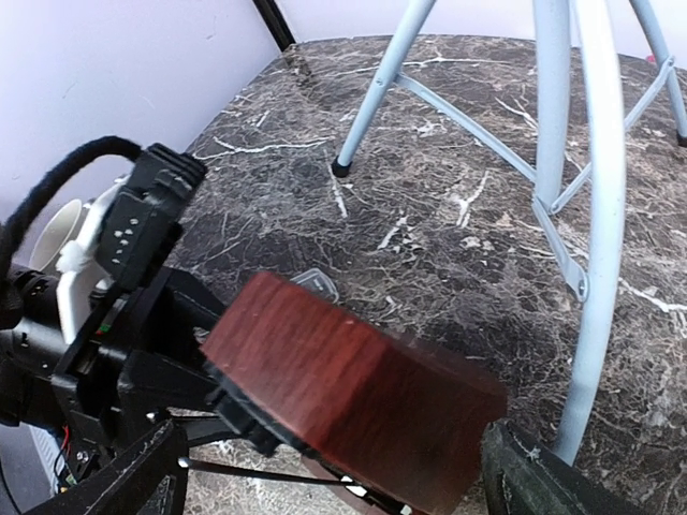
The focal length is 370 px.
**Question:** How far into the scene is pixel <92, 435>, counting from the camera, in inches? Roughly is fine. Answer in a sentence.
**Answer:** Relative to the camera, pixel <92, 435> sits at a depth of 5 in.

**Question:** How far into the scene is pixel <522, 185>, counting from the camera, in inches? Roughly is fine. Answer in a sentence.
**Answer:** Relative to the camera, pixel <522, 185> sits at a depth of 12 in.

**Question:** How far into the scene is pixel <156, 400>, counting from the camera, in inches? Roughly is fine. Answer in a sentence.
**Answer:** Relative to the camera, pixel <156, 400> sits at a depth of 5 in.

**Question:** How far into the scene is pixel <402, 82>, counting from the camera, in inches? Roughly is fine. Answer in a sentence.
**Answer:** Relative to the camera, pixel <402, 82> sits at a depth of 9 in.

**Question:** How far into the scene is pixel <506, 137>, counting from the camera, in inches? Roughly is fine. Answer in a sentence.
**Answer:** Relative to the camera, pixel <506, 137> sits at a depth of 13 in.

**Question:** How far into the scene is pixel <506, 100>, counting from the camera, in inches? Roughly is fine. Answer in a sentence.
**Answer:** Relative to the camera, pixel <506, 100> sits at a depth of 14 in.

